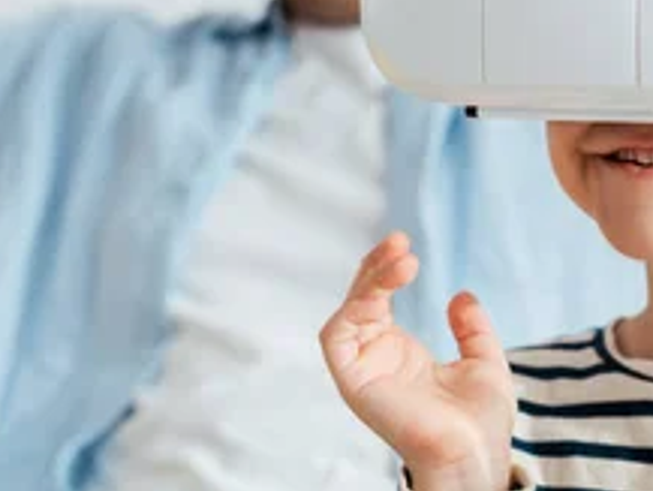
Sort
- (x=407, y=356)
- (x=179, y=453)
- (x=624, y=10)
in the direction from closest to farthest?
(x=624, y=10) < (x=407, y=356) < (x=179, y=453)

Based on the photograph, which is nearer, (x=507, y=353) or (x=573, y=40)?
(x=573, y=40)

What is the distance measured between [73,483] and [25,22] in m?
0.40

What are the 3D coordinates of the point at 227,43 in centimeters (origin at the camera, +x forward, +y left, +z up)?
(154, 8, 16)

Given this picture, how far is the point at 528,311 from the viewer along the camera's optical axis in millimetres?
1326

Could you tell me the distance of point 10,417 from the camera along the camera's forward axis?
1.42 metres

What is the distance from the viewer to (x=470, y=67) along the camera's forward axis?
68 centimetres

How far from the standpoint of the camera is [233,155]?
4.77 feet

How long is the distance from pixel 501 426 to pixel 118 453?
62cm

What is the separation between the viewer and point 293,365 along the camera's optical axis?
1.34 metres

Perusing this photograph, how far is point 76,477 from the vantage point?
1379mm

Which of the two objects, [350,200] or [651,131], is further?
[350,200]

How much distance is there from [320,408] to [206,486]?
94mm

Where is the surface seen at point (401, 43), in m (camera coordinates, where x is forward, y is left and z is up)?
(0.70, -0.03, 0.07)

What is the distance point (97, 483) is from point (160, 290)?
14 cm

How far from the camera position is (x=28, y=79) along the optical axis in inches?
60.2

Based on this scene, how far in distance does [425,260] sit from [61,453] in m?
0.28

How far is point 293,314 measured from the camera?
1.37m

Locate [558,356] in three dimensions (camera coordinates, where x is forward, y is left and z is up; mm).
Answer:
(894, -105, -50)

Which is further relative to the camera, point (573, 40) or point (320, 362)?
point (320, 362)

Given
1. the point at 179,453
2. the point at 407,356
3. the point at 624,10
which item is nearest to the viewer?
the point at 624,10

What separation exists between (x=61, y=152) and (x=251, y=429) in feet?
1.06

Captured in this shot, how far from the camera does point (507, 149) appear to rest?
139 centimetres
